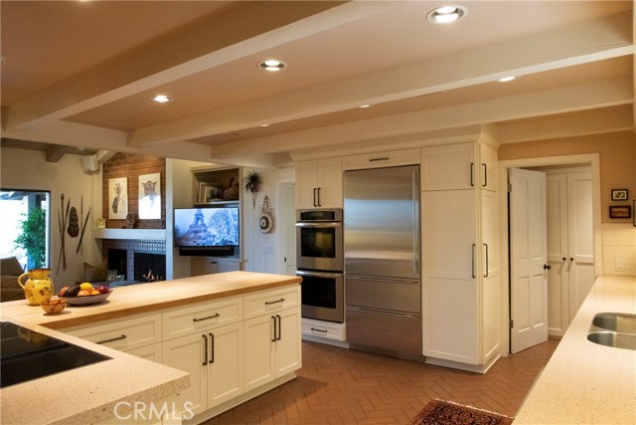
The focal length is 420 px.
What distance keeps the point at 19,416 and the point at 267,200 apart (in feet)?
16.9

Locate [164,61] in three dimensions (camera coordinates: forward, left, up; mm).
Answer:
(2105, 777, 765)

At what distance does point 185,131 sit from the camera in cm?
368

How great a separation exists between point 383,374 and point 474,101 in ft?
8.28

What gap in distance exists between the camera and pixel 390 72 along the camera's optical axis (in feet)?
8.38

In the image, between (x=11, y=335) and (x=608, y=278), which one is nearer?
(x=11, y=335)

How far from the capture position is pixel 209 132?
3.53m

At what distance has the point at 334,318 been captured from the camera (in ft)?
15.3

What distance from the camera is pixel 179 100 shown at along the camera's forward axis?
3158 millimetres

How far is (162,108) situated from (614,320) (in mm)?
3439

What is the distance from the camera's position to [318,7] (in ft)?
5.09

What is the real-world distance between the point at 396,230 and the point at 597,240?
1.81 m

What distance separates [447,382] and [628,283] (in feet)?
5.43

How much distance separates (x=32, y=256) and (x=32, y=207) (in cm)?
91

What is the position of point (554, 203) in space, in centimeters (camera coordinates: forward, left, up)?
(498, -283, 11)

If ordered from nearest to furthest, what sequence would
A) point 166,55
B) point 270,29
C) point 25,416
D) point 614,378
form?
point 25,416 → point 614,378 → point 270,29 → point 166,55

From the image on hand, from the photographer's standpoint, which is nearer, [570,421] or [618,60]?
[570,421]

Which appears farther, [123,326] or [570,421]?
[123,326]

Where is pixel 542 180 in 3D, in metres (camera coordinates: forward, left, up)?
(4.71, -2.54, 0.36)

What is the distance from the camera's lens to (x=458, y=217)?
12.7 feet

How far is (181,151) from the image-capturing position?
15.4 ft

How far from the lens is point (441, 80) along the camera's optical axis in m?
2.38

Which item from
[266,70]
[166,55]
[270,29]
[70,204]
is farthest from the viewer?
[70,204]
